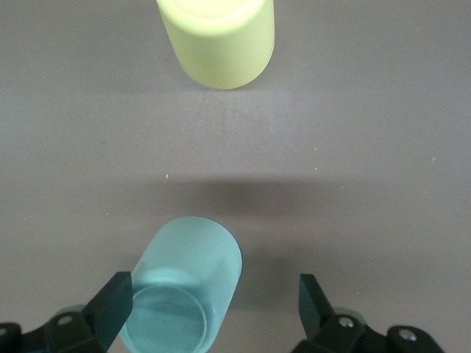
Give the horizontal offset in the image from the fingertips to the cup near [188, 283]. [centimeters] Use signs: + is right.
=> -1.4
